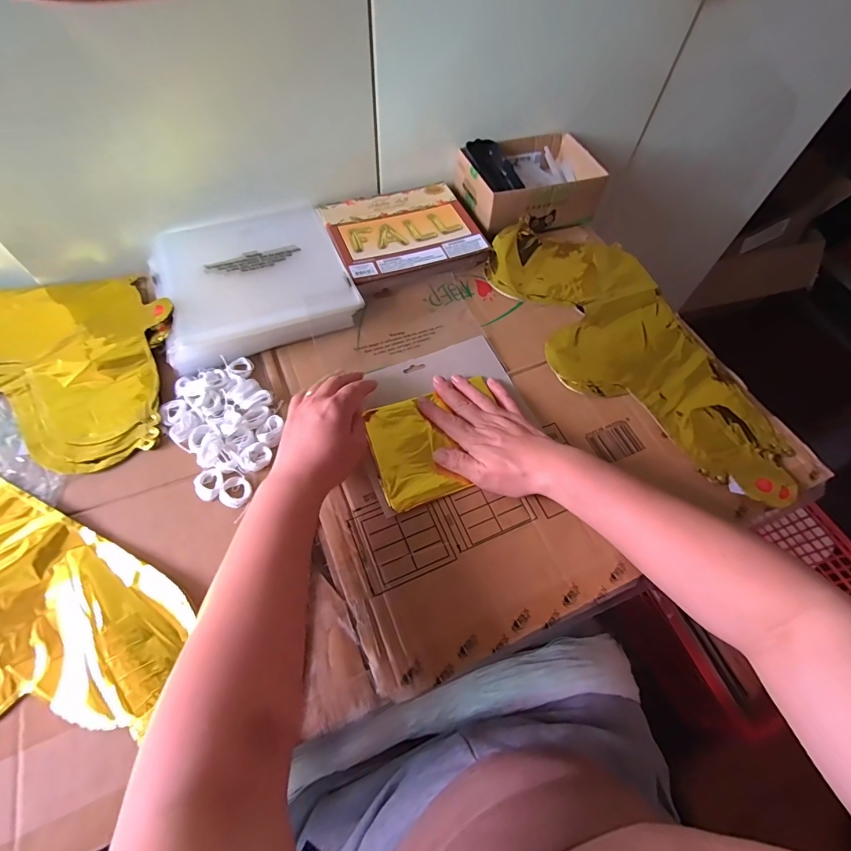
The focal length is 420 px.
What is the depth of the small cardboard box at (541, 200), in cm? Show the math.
Edge pixels: (457, 192), (607, 170)
Actual size ≈ 22.4 cm
Size in the image = √((607 - 457)² + (192 - 170)²) = 152 px
Distance from the camera = focal length · actual size / size in the image = 420 · 22.4 / 152 = 61.9 cm
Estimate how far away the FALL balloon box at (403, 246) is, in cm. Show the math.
Edge pixels: (337, 254), (471, 217)
Actual size ≈ 19.6 cm
Size in the image = √((471 - 337)² + (254 - 217)²) = 139 px
Distance from the camera = focal length · actual size / size in the image = 420 · 19.6 / 139 = 59.2 cm
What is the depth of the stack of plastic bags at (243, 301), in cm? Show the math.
Edge pixels: (166, 355), (362, 297)
Actual size ≈ 25.2 cm
Size in the image = √((362 - 166)² + (355 - 297)²) = 204 px
Distance from the camera = focal length · actual size / size in the image = 420 · 25.2 / 204 = 51.9 cm
